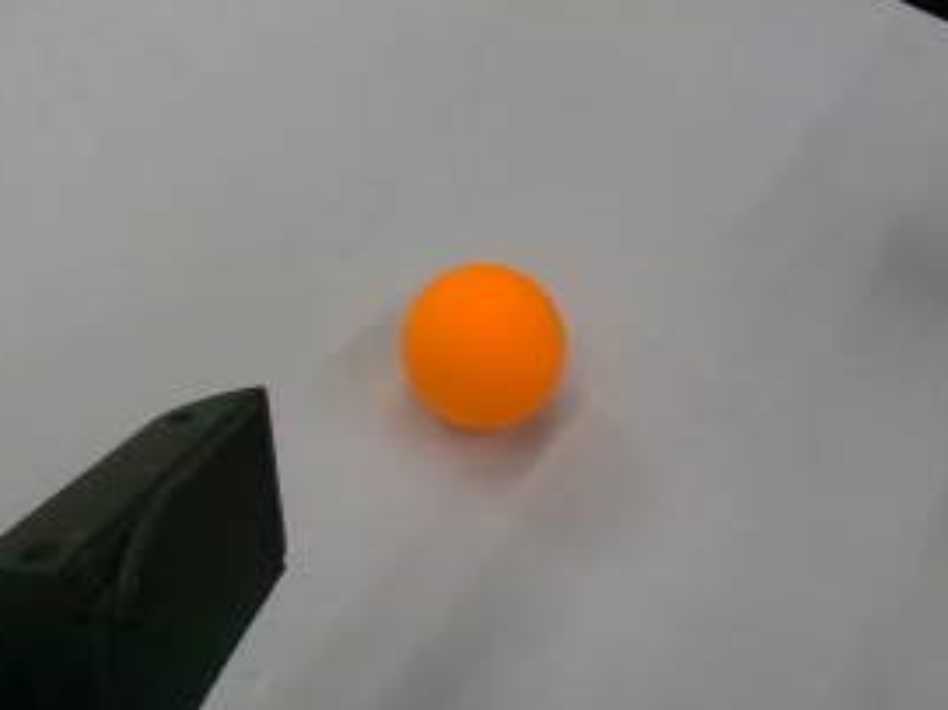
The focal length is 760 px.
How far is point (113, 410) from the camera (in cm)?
18.4
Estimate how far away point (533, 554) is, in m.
0.182
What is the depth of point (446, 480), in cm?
18.9
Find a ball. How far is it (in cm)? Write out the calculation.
Position in the image: (484, 344)
Opposite edges: (484, 264), (484, 431)
Size in pixels = 431 − 264 = 167 px
Physical size ≈ 4.0 cm
Distance = focal length × physical size / size in pixels = 760 × 4.0 / 167 = 18.2 cm
